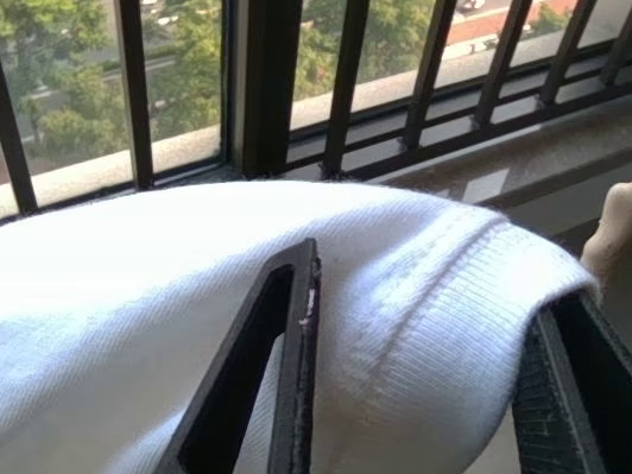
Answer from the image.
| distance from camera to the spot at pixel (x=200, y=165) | 104.4 centimeters |
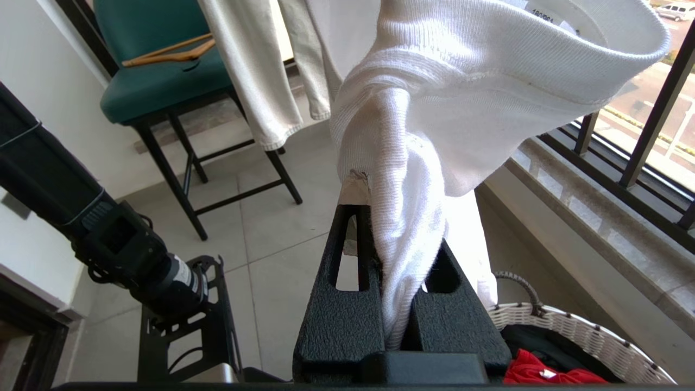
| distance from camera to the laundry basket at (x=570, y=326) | 60.5 centimeters |
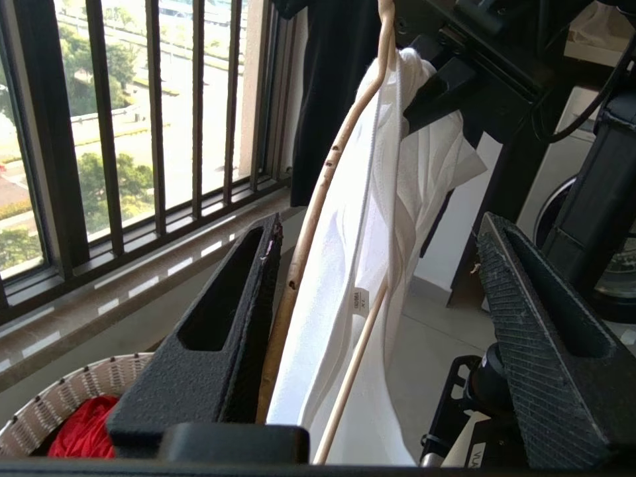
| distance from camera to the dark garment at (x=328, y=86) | 81.4 centimeters |
